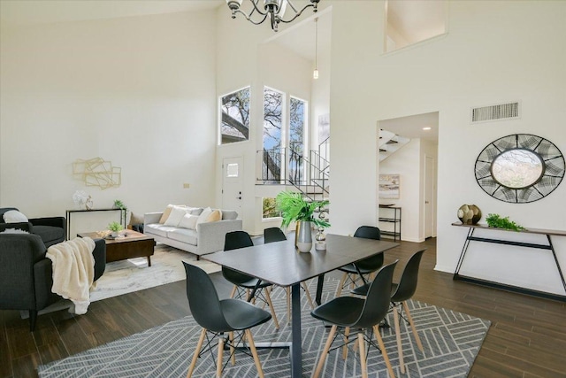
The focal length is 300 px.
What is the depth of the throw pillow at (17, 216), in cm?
475.8
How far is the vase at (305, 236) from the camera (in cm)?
255.1
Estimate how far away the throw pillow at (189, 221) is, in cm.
590.6
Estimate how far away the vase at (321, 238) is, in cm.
266.6
